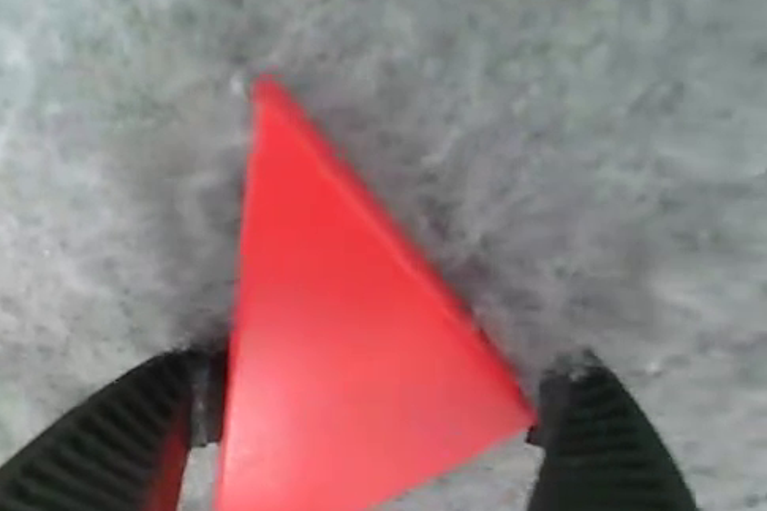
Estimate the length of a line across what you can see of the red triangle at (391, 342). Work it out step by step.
Physical size ≈ 4.0 cm
Edges: (234, 328), (497, 353)
Size in the image = √((497 − 234)² + (353 − 328)²) = 264 px
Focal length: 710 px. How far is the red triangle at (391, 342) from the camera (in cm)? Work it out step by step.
Depth = focal length × physical size / size in the image = 710 × 4.0 / 264 = 10.8 cm
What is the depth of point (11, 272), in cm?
11.0
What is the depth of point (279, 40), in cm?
9.1
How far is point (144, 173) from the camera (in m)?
0.10
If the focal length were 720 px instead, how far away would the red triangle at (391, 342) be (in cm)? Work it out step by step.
Depth = focal length × physical size / size in the image = 720 × 4.0 / 264 = 10.9 cm
